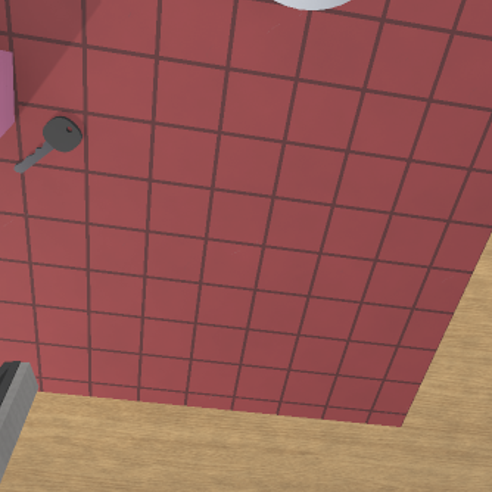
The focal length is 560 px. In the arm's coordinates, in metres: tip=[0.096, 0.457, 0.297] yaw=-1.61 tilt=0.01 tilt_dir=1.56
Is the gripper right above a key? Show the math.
Key: at (53, 140)
Going straight down, the gripper lands at: (264, 48)
Offset right in the image ≈ -0.137 m
Offset up in the image ≈ -0.055 m
Image right, in the arm's axes = (cos(yaw), sin(yaw)) = (cos(-1.61), sin(-1.61)) = (-0.039, -0.999)
Image up, in the arm's axes = (-sin(yaw), cos(yaw)) = (0.999, -0.039)
Move = offset right × image right + offset up × image up = -0.137 × (-0.039, -0.999) + (-0.055) × (0.999, -0.039) = (-0.050, 0.139) m
New position = tip + move = (0.096, 0.457) + (-0.050, 0.139) = (0.046, 0.596) m
Distance to move = √((-0.050)² + 0.139²) = 0.148 m
Lined up (within 0.02 m)? 0.148 ≥ 0.02, so no
